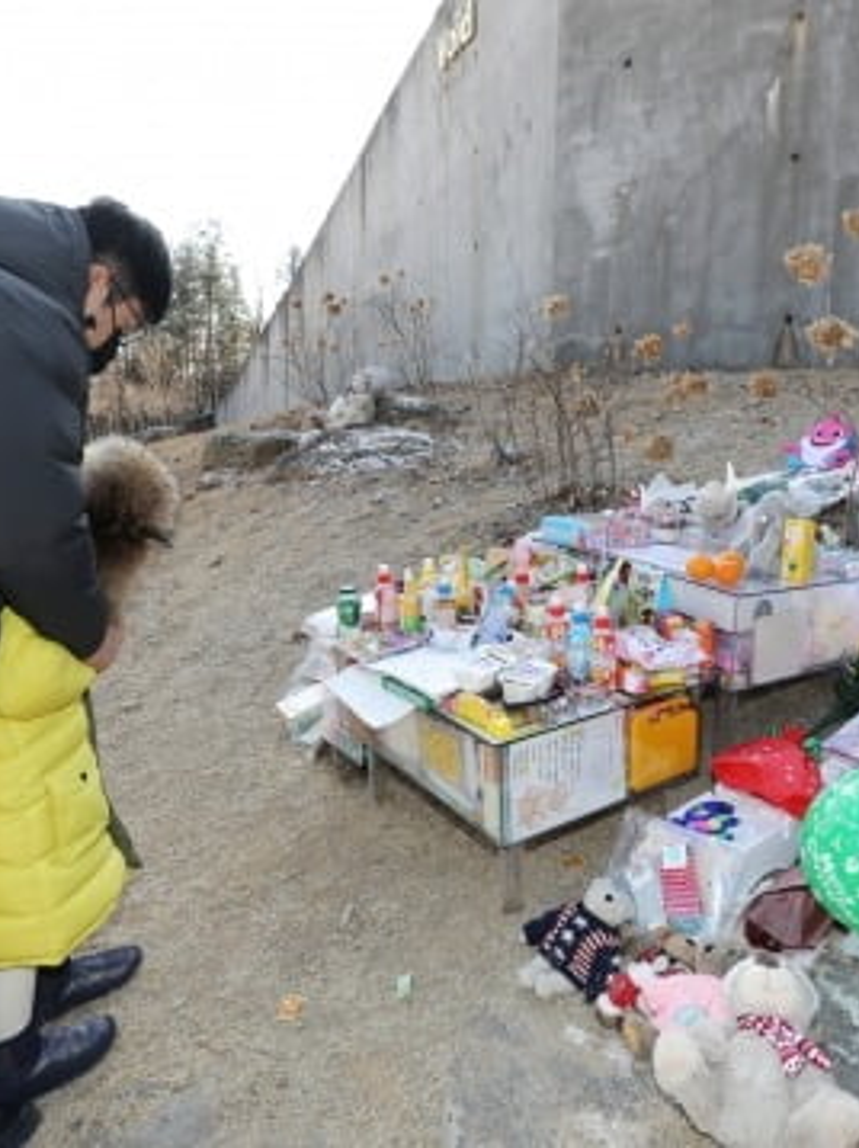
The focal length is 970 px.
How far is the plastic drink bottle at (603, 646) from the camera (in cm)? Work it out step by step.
Opposite edges: (606, 613), (604, 687)
Real size ≈ 16.9 cm
Size in pixels = √((606 - 604)² + (687 - 613)²) = 74 px
Depth = focal length · real size / size in pixels = 970 · 16.9 / 74 = 221.5 cm
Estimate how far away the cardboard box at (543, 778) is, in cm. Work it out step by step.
Opposite edges: (479, 801), (626, 762)
Real size ≈ 31.6 cm
Size in pixels = √((626 - 479)² + (801 - 762)²) = 152 px
Depth = focal length · real size / size in pixels = 970 · 31.6 / 152 = 201.7 cm
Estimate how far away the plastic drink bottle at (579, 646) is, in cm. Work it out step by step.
Opposite edges: (578, 609), (577, 683)
Real size ≈ 16.7 cm
Size in pixels = √((578 - 577)² + (683 - 609)²) = 74 px
Depth = focal length · real size / size in pixels = 970 · 16.7 / 74 = 218.9 cm
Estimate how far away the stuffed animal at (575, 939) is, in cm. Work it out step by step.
Opposite edges: (595, 878), (594, 1002)
Real size ≈ 23.7 cm
Size in pixels = √((595 - 594)² + (1002 - 878)²) = 124 px
Depth = focal length · real size / size in pixels = 970 · 23.7 / 124 = 185.4 cm
